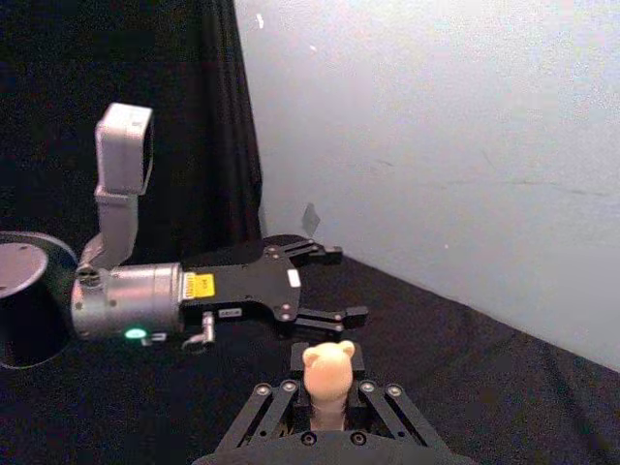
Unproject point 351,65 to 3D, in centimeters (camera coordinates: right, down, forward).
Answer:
(7.0, -26.7, 60.6)

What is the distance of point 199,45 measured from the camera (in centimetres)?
87.2

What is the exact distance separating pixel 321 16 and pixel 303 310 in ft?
1.776

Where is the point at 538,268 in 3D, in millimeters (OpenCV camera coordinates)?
(263, 41, 432)

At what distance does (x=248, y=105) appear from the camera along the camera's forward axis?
90.4 centimetres

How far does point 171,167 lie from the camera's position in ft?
2.954

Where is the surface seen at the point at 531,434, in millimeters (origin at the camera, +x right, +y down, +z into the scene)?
(188, 170, 318)

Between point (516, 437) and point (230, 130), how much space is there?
2.623 ft

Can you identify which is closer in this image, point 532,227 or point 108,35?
point 532,227

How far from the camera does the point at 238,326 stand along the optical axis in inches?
20.01

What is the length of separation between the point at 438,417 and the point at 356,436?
290mm

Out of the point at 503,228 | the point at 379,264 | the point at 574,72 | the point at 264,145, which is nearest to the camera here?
the point at 574,72

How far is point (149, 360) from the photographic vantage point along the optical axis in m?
0.448

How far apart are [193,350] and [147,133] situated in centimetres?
17.3

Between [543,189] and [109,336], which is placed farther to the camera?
[543,189]

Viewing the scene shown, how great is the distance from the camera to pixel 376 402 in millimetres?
126

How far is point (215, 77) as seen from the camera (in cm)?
87.7

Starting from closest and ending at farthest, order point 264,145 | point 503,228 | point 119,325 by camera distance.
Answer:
point 119,325
point 503,228
point 264,145

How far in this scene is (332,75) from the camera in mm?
649

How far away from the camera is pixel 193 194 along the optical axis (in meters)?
0.941

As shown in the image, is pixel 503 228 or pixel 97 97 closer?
pixel 503 228

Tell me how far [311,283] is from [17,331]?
16.64 inches

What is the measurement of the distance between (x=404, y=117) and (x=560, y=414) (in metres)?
0.396
